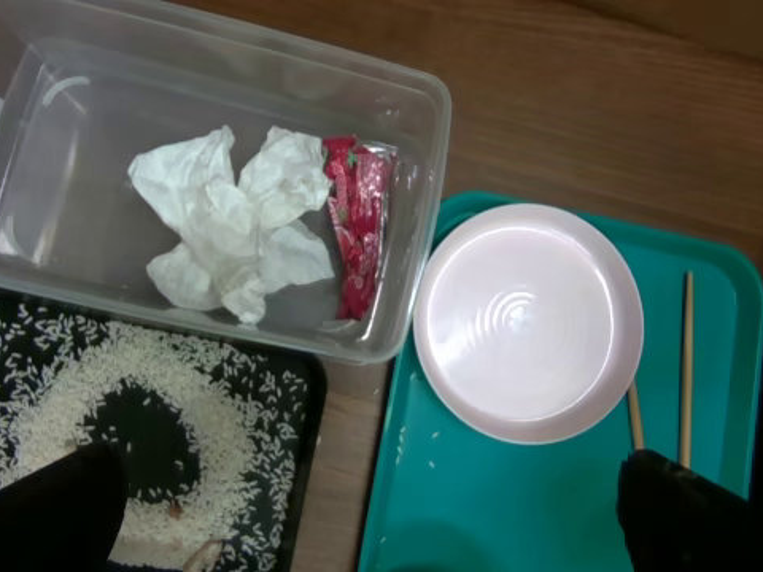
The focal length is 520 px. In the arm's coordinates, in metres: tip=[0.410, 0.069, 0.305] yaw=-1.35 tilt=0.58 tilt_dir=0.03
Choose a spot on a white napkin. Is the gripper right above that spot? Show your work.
White napkin: at (248, 253)
Spot straight below the gripper: (321, 377)
Error right in the picture ≈ -0.054 m
Error up in the picture ≈ 0.087 m
Picture right, in the arm's axes = (cos(yaw), sin(yaw)) = (cos(-1.35), sin(-1.35)) = (0.219, -0.976)
Picture up, in the arm's axes = (-sin(yaw), cos(yaw)) = (0.976, 0.219)
Move = error right × picture right + error up × picture up = -0.054 × (0.219, -0.976) + 0.087 × (0.976, 0.219) = (0.073, 0.072) m
Target = tip + move = (0.410, 0.069) + (0.073, 0.072) = (0.483, 0.141) m
Length of the move = √(0.073² + 0.072²) = 0.103 m
Lined up (within 0.02 m)? 0.103 ≥ 0.02, so no
